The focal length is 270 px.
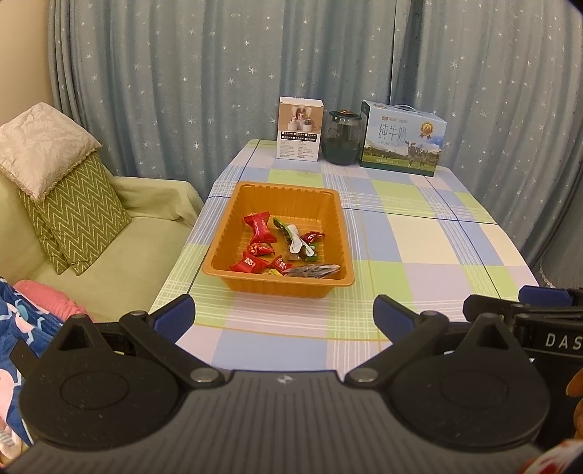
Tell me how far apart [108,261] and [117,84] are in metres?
0.771

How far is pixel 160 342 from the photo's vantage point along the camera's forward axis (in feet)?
0.238

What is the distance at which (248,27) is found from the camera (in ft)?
2.543

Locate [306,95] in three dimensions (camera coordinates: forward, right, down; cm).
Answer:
(92.4, 7.8, -50.2)

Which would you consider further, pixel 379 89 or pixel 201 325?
pixel 379 89

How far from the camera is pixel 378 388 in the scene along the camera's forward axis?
0.183 feet

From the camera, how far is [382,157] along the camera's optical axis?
81.7 centimetres

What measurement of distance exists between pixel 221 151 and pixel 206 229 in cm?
65.4

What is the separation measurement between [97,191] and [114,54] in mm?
620

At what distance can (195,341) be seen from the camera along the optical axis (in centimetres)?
34.1

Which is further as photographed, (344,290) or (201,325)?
(344,290)

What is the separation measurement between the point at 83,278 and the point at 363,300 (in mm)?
953

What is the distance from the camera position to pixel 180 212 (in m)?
1.067

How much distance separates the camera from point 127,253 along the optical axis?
0.921 metres

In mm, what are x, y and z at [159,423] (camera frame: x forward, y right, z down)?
(41, -25, 39)

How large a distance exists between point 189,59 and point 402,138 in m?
0.818

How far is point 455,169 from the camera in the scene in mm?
1012

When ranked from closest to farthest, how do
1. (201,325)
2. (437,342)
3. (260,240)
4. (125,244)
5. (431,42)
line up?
1. (437,342)
2. (201,325)
3. (260,240)
4. (431,42)
5. (125,244)

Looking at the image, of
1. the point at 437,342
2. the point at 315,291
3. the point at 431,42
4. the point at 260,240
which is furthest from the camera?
the point at 431,42

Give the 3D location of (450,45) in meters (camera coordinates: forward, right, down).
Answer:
(0.708, 0.624, -0.699)

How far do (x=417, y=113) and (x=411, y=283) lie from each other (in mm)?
588

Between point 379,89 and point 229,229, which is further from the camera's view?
point 379,89

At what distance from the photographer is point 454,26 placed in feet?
2.148
